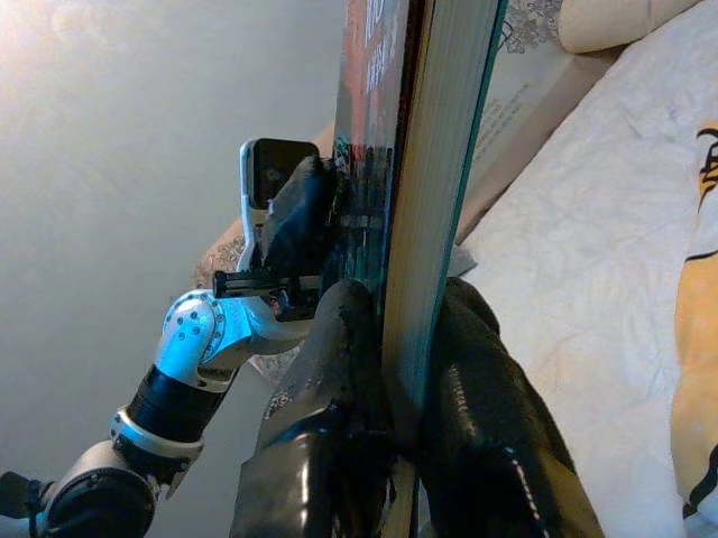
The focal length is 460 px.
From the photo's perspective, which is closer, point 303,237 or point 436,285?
point 436,285

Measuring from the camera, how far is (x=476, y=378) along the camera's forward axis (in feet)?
0.206

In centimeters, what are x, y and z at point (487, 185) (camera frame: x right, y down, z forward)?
(32.1, -19.9, 111.9)

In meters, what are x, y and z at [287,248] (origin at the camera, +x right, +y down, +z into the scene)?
(-0.031, -0.008, 0.207)

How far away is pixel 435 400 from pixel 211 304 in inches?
10.99

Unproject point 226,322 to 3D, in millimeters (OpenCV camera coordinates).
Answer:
(-89, 38, 312)

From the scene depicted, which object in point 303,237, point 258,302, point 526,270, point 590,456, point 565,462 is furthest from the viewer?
point 526,270

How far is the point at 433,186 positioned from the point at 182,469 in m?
0.340

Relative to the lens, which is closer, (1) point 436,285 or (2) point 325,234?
(1) point 436,285

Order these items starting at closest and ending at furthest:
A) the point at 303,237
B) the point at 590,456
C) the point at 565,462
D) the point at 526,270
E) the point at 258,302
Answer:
1. the point at 565,462
2. the point at 303,237
3. the point at 258,302
4. the point at 590,456
5. the point at 526,270

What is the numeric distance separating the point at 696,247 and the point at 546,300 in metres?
0.238

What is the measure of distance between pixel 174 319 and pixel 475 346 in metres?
0.298

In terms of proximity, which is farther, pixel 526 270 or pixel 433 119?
pixel 526 270

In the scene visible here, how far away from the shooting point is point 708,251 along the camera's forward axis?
1.146 feet

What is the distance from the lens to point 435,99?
0.061m

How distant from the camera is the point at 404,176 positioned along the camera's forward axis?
0.064m

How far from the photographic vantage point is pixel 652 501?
28.5 cm

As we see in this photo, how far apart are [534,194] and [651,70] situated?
1.100ft

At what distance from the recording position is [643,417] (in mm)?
331

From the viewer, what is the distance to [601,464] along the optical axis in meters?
0.336

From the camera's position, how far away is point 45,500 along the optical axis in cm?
29.7

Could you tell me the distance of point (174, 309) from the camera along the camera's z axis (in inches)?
13.04
